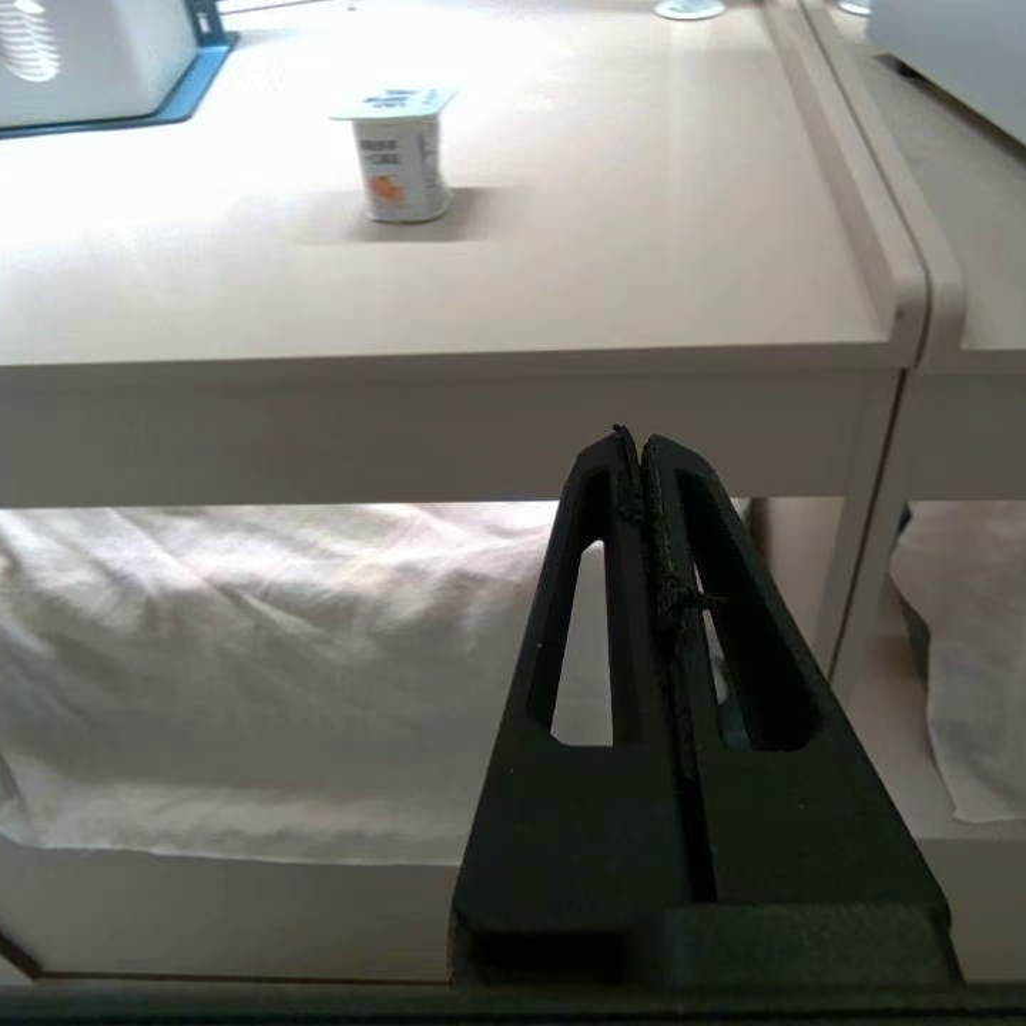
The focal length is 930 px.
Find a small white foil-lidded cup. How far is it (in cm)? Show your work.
Location: (391, 116)
Opposite edges: (394, 89), (394, 221)
Size in pixels = 221 − 89 = 132 px
Physical size ≈ 6.8 cm
Distance = focal length × physical size / size in pixels = 930 × 6.8 / 132 = 47.9 cm
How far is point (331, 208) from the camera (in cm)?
54.1
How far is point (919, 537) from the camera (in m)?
0.79
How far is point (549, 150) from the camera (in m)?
0.58
